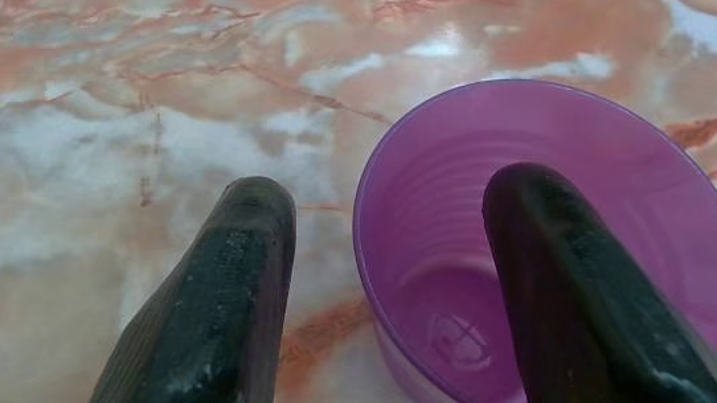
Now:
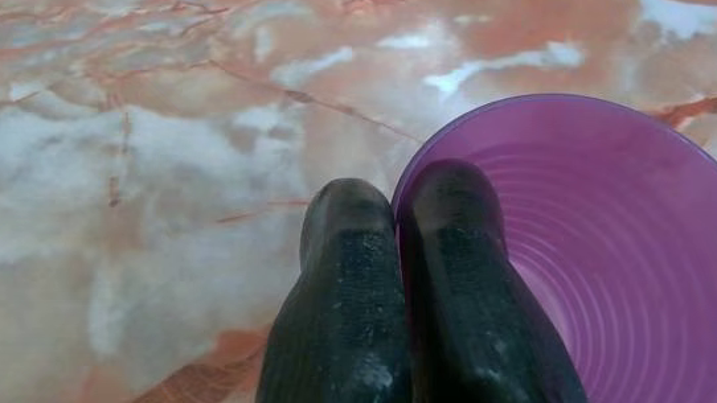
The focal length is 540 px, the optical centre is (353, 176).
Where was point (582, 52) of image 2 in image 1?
[612, 63]
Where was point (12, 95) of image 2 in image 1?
[47, 94]
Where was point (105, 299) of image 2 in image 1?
[135, 297]
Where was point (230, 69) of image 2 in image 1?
[260, 73]
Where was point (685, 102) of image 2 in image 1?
out of view
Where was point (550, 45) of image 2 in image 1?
[580, 56]
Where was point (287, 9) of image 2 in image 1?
[317, 15]
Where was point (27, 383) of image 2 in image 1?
[58, 378]
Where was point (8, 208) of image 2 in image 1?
[42, 205]
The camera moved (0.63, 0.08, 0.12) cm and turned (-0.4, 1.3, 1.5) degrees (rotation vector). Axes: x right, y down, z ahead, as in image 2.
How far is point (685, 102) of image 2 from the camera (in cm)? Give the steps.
Same point in image 1: out of view, so can't triangulate
Estimated depth: about 23.1 cm
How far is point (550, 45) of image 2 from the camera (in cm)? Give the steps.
Same point in image 1: (580, 56)
Lens distortion: small
With the camera's turn undone = (580, 56) rotated by (0.4, -1.3, -1.5) degrees = (563, 47)
Shift in x = 563 - 550 = 13 px
Pixels from centre = 563 - 353 = 210 px
Depth = (focal length * move right - pixels from centre * move ahead) / shift = (540 * 0.63 - 210 * 0.12) / 13 = (340.2 - 25.2) / 13 = 315 / 13 = 24.2 cm
